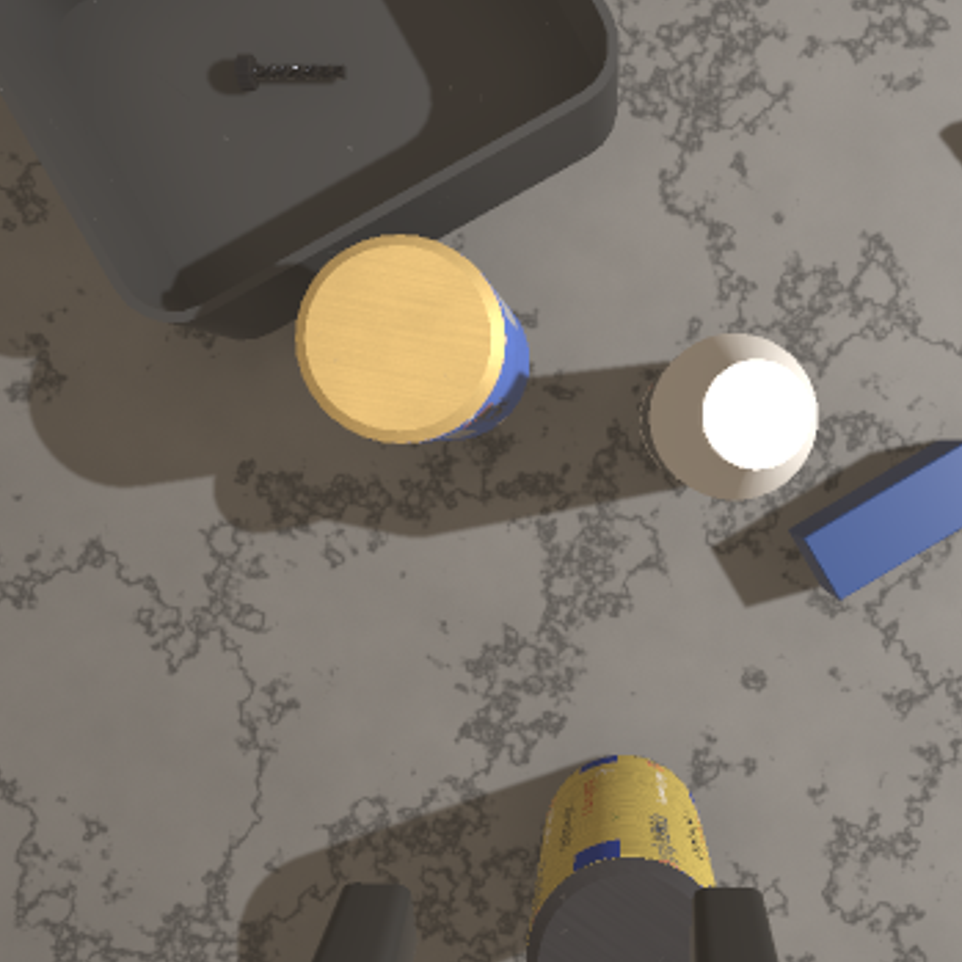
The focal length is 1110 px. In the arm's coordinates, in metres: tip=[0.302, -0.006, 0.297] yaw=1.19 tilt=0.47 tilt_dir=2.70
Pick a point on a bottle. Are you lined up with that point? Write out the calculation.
Bottle: at (731, 417)
Where the gripper would land: (590, 568)
Error right in the image: about 0.041 m
Error up in the image: about 0.063 m
Image right, in the arm's axes = (cos(yaw), sin(yaw)) = (cos(1.19), sin(1.19)) = (0.372, 0.928)
Image up, in the arm's axes = (-sin(yaw), cos(yaw)) = (-0.928, 0.372)
Move = error right * image right + error up * image up = 0.041 * (0.372, 0.928) + 0.063 * (-0.928, 0.372) = (-0.043, 0.061) m
Goal = tip + move = (0.302, -0.006) + (-0.043, 0.061) = (0.259, 0.055) m
Distance to move = sqrt((-0.043)^2 + 0.061^2) = 0.075 m
Lined up (within 0.02 m)? 0.075 >= 0.02, so no
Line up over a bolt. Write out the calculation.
Bolt: at (257, 73)
Where the gripper would land: (590, 568)
Error right in the image: about -0.138 m
Error up in the image: about 0.201 m
Image right, in the arm's axes = (cos(yaw), sin(yaw)) = (cos(1.19), sin(1.19)) = (0.372, 0.928)
Image up, in the arm's axes = (-sin(yaw), cos(yaw)) = (-0.928, 0.372)
Move = error right * image right + error up * image up = -0.138 * (0.372, 0.928) + 0.201 * (-0.928, 0.372) = (-0.238, -0.053) m
Goal = tip + move = (0.302, -0.006) + (-0.238, -0.053) = (0.064, -0.059) m
Distance to move = sqrt((-0.238)^2 + (-0.053)^2) = 0.244 m
Lined up to begin with (within 0.02 m)? 0.244 >= 0.02, so no
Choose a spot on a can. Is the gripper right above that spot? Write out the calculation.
Can: at (618, 908)
Where the gripper would land: (590, 568)
Error right in the image: about 0.012 m
Error up in the image: about -0.094 m
Image right, in the arm's axes = (cos(yaw), sin(yaw)) = (cos(1.19), sin(1.19)) = (0.372, 0.928)
Image up, in the arm's axes = (-sin(yaw), cos(yaw)) = (-0.928, 0.372)
Move = error right * image right + error up * image up = 0.012 * (0.372, 0.928) + (-0.094) * (-0.928, 0.372) = (0.092, -0.024) m
Goal = tip + move = (0.302, -0.006) + (0.092, -0.024) = (0.394, -0.030) m
Distance to move = sqrt(0.092^2 + (-0.024)^2) = 0.095 m
Lined up (within 0.02 m)? 0.095 >= 0.02, so no
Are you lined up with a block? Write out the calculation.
Block: at (897, 516)
Where the gripper would land: (590, 568)
Error right in the image: about 0.122 m
Error up in the image: about 0.026 m
Image right, in the arm's axes = (cos(yaw), sin(yaw)) = (cos(1.19), sin(1.19)) = (0.372, 0.928)
Image up, in the arm's axes = (-sin(yaw), cos(yaw)) = (-0.928, 0.372)
Move = error right * image right + error up * image up = 0.122 * (0.372, 0.928) + 0.026 * (-0.928, 0.372) = (0.021, 0.123) m
Goal = tip + move = (0.302, -0.006) + (0.021, 0.123) = (0.323, 0.117) m
Distance to move = sqrt(0.021^2 + 0.123^2) = 0.125 m
Lined up (within 0.02 m)? 0.125 >= 0.02, so no
